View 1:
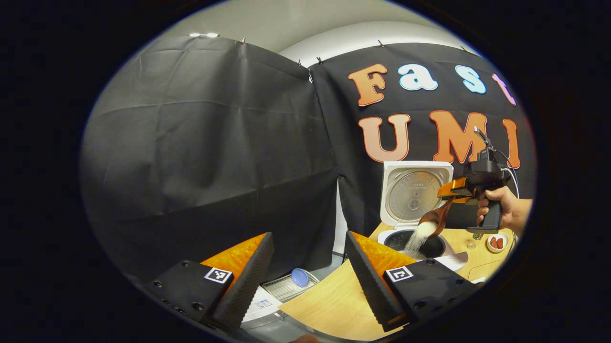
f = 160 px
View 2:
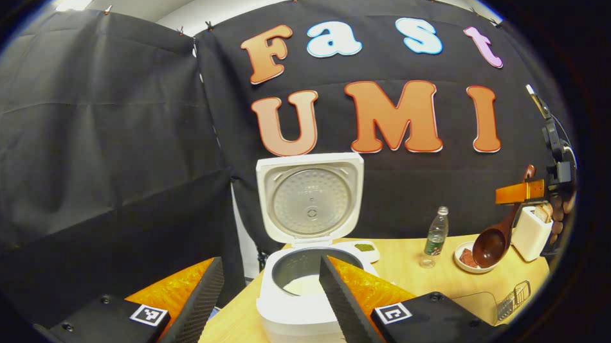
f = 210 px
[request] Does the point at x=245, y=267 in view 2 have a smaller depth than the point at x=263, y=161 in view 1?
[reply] Nope
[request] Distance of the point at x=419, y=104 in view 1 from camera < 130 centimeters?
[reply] Yep
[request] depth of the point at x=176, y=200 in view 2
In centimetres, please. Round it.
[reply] 68
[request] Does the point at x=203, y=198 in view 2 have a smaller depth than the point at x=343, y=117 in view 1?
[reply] Yep
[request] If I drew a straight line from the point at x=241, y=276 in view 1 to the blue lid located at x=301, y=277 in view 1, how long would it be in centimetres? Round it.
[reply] 137
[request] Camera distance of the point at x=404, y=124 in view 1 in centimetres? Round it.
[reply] 69
